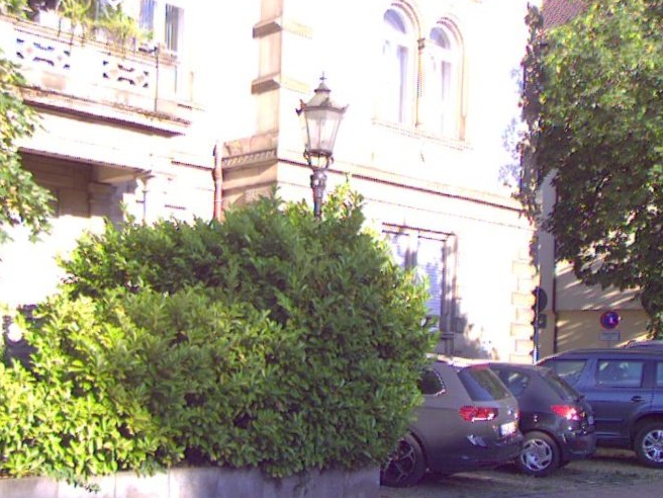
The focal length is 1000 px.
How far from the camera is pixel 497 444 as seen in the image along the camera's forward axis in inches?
434

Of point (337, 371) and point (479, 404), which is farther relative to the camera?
point (479, 404)

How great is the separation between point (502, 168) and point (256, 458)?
14141 mm

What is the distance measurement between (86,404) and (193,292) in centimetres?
130

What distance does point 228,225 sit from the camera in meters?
9.75

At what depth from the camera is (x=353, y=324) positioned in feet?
29.3

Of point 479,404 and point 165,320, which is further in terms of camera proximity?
point 479,404

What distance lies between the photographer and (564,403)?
42.5 ft

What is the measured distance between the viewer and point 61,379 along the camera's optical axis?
719 cm

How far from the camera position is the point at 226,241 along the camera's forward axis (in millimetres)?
9210

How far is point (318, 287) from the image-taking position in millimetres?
8906

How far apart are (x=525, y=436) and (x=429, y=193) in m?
8.53

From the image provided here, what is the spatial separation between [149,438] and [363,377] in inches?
89.2

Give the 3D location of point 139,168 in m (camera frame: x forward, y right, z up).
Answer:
(14.80, -2.84, 1.14)

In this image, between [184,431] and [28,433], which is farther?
[184,431]

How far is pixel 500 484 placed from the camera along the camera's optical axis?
11456mm

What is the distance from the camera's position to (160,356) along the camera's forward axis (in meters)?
7.56

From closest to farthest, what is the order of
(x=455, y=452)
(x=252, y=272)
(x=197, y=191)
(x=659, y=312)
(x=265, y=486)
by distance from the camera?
1. (x=265, y=486)
2. (x=252, y=272)
3. (x=455, y=452)
4. (x=197, y=191)
5. (x=659, y=312)

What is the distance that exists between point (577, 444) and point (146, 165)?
23.2ft

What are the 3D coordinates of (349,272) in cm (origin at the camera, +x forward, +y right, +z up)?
(882, 14, -21)

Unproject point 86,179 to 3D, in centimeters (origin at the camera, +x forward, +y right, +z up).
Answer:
(1584, -390, 106)

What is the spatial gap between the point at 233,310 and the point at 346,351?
43.1 inches

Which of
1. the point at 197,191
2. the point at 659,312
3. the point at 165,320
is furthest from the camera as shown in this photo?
the point at 659,312
